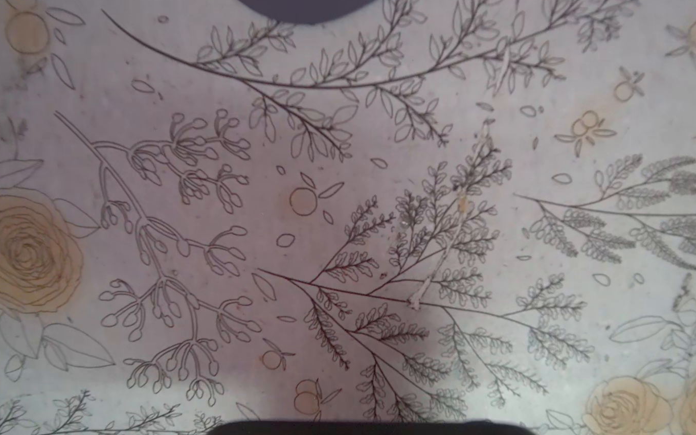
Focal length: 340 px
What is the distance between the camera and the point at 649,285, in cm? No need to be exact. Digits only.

11

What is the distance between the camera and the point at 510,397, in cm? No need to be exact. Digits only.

12

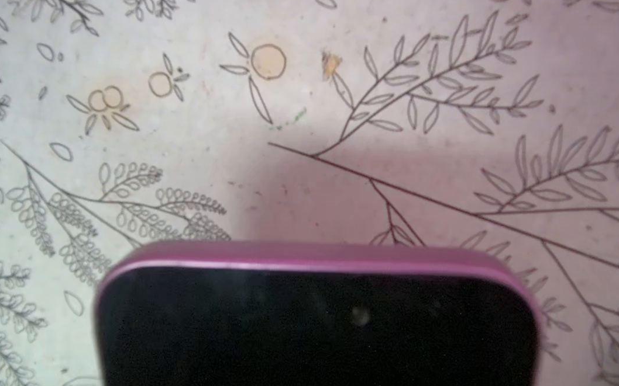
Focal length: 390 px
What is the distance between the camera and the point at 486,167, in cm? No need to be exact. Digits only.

9

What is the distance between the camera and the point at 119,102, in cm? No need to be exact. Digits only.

10

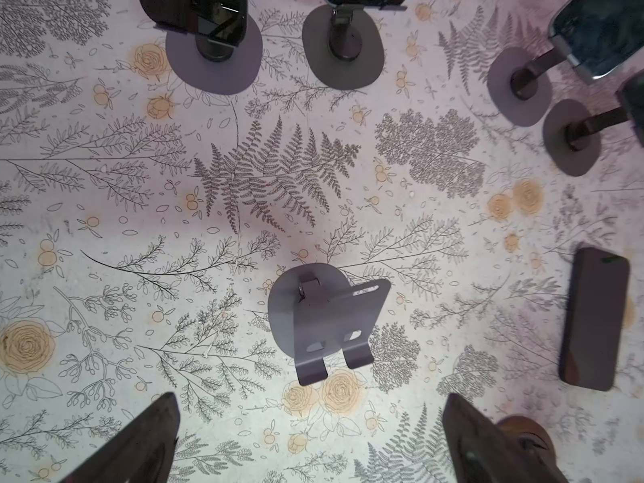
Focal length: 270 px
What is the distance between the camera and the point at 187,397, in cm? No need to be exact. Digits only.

22

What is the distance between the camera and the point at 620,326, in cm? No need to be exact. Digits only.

32

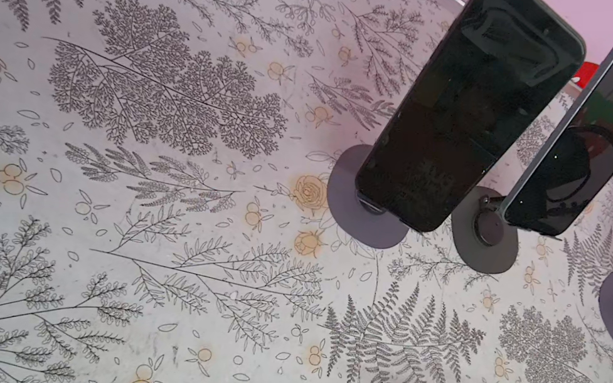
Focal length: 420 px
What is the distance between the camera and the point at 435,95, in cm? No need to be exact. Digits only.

26

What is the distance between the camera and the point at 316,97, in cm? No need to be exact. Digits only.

38

